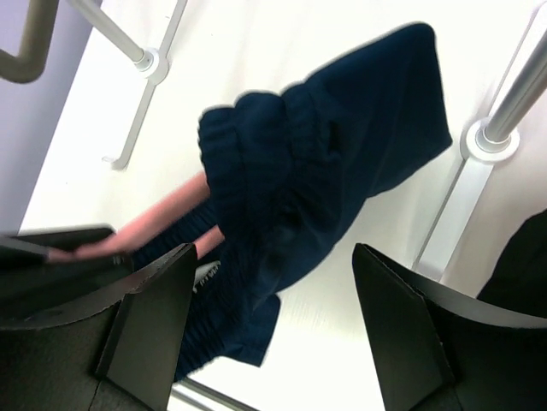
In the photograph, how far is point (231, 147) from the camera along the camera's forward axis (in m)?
0.116

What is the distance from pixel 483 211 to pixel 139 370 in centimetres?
41.7

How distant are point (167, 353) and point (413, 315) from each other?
0.081m

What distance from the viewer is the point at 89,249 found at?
0.369 ft

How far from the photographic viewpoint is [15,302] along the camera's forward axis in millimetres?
94

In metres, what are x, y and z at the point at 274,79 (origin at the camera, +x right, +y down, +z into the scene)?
(-0.003, -0.197, 0.506)

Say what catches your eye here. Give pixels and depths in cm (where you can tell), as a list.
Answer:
- shorts [315, 171]: 13.7 cm
- pink hanger bar [162, 221]

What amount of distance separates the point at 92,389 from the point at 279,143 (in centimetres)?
8.9

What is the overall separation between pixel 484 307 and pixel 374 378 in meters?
0.371

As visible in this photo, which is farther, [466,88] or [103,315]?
[466,88]

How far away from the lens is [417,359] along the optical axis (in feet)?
0.277

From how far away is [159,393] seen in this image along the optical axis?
0.348ft

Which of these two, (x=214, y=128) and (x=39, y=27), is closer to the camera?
(x=214, y=128)

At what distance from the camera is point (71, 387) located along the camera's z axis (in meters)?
0.063

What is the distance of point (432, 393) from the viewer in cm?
7.7

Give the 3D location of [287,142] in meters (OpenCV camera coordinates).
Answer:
(0.004, -0.024, 0.123)

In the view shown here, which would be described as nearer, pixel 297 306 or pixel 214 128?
pixel 214 128

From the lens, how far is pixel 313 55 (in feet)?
1.625
